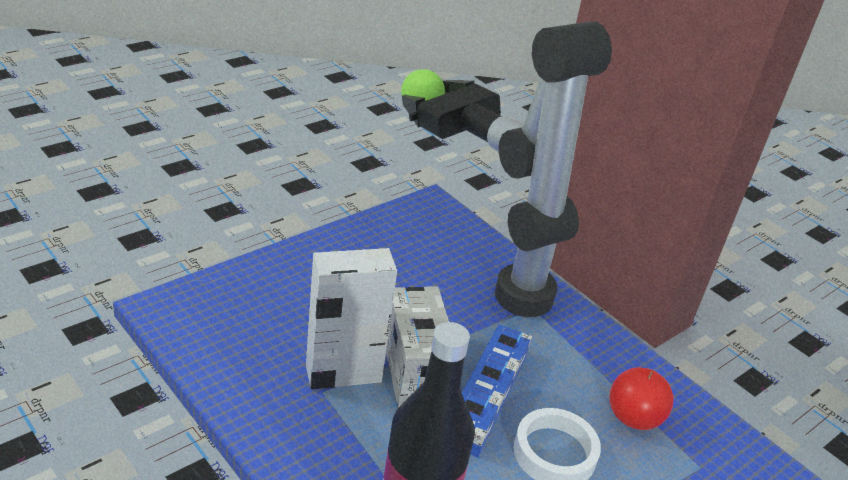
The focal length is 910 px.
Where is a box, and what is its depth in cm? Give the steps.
Location: (349, 317)
Opposite edges: (309, 315), (389, 321)
Apparent size = sqrt((389 - 309)^2 + (321 - 315)^2) = 80 px
True size: about 9.3 cm
Distance = focal length * true size / apparent size = 910 * 9.3 / 80 = 105.8 cm
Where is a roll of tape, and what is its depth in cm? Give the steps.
Location: (562, 424)
Opposite edges: (514, 444), (599, 444)
Apparent size = 599 - 514 = 85 px
True size: about 10.0 cm
Distance = focal length * true size / apparent size = 910 * 10.0 / 85 = 107.1 cm
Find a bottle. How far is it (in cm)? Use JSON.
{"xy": [434, 417], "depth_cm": 78.8}
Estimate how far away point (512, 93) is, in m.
3.625
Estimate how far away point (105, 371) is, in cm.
220.6
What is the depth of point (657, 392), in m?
1.071
